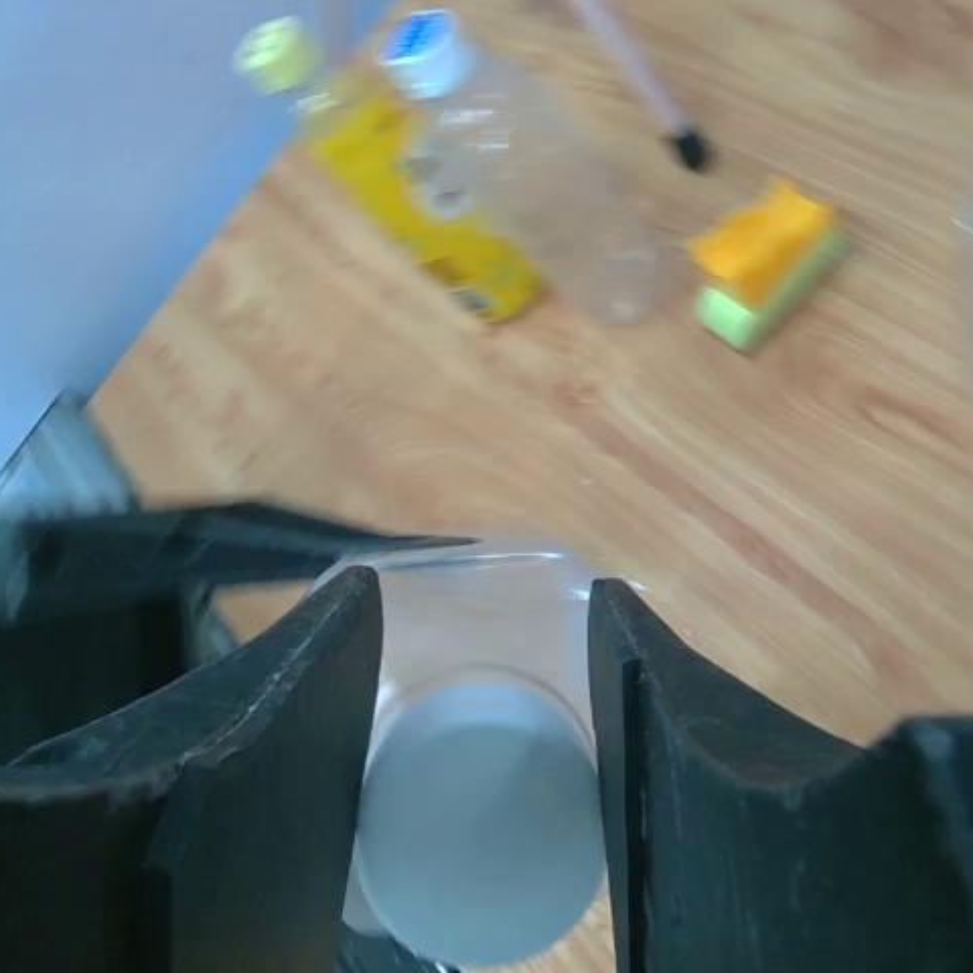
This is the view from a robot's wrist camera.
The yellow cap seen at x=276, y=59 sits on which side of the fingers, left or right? Left, as far as I can tell.
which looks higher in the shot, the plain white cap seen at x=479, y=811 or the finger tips In the shot, the finger tips appear higher than the plain white cap seen at x=479, y=811.
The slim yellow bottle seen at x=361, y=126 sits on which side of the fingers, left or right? Left, as far as I can tell.
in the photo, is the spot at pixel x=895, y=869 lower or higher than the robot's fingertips In the photo, the spot at pixel x=895, y=869 appears lower than the robot's fingertips.
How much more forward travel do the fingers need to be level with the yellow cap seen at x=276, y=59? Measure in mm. About 328 mm, forward only.
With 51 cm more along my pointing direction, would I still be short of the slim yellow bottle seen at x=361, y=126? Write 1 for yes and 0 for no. 0
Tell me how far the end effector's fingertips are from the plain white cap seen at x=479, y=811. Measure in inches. I'd put it at 1.5 in.
